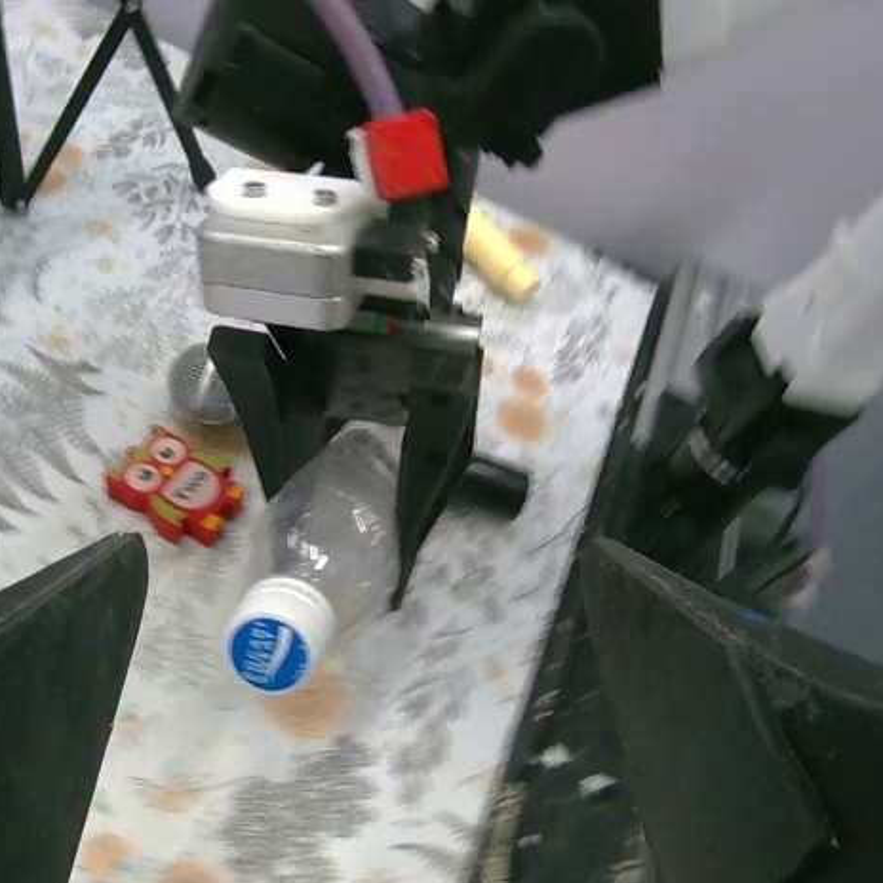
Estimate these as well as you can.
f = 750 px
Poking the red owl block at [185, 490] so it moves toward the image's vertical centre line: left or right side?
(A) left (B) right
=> A
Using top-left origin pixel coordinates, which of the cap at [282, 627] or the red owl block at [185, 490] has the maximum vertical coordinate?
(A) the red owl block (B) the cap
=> B
